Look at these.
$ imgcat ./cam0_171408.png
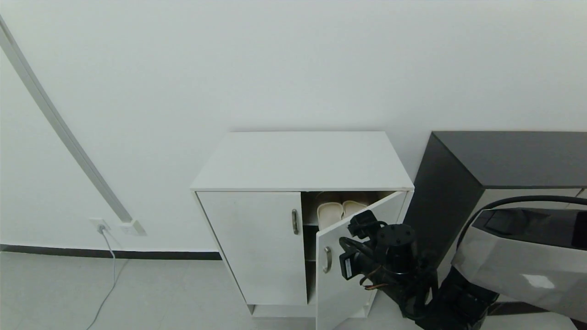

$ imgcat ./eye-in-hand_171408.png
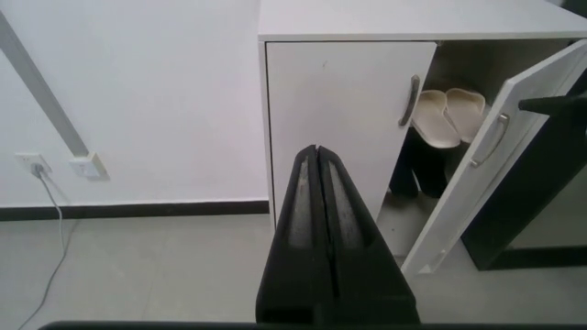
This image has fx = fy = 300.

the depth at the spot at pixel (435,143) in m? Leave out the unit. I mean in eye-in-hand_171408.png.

0.575

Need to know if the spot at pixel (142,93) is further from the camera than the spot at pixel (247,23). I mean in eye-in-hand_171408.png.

Yep.

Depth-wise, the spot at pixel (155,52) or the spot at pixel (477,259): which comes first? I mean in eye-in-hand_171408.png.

spot at pixel (155,52)

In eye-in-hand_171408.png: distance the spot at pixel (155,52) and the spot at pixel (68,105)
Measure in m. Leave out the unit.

0.316

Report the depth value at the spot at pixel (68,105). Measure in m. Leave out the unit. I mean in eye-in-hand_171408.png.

0.823

